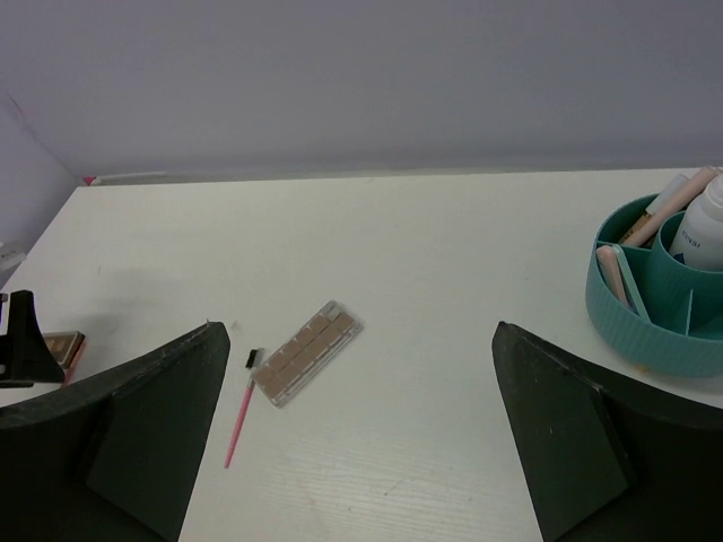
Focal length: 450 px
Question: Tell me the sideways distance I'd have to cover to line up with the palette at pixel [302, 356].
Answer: left 6.3 centimetres

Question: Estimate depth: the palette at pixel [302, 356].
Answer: 49.4 centimetres

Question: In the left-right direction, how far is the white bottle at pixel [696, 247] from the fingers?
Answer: right 24.5 centimetres

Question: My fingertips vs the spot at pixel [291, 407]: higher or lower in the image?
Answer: higher

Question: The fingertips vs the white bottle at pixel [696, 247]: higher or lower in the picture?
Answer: lower

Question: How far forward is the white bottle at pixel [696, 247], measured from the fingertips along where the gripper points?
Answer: 14.1 centimetres

